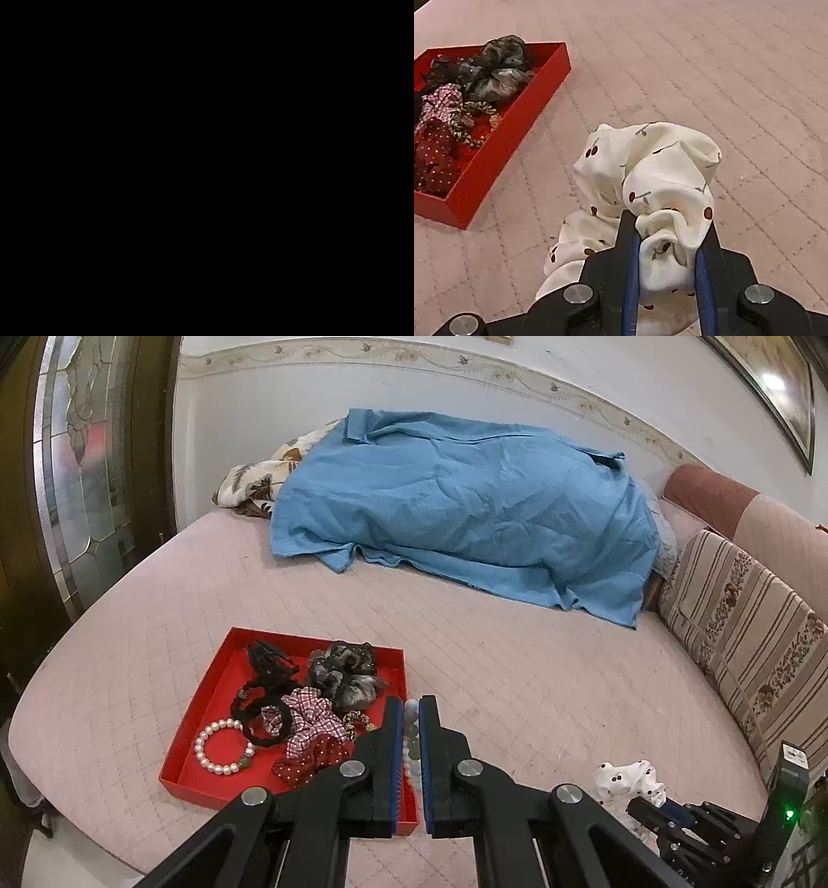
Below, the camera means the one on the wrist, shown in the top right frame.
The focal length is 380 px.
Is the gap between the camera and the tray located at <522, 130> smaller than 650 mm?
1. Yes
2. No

1

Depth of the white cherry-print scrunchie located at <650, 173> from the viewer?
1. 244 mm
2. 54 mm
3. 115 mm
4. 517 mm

3

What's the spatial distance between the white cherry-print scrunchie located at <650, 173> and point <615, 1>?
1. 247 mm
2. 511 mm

2

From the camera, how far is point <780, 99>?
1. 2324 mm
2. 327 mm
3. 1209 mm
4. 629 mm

2

